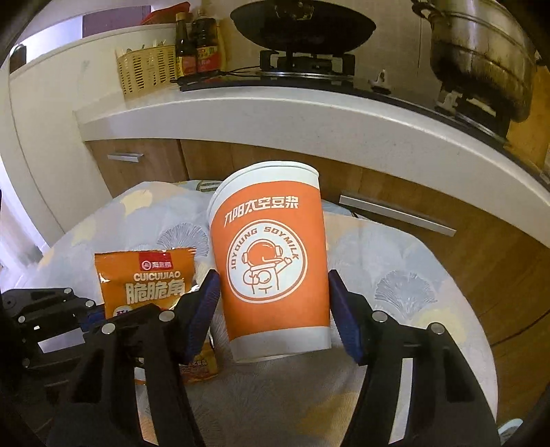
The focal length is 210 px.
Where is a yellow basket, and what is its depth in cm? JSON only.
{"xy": [146, 70], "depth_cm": 38.3}
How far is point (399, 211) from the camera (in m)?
0.194
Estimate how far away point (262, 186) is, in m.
0.123
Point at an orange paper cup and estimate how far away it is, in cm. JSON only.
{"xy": [266, 211], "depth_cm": 11.5}
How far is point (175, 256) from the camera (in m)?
0.138
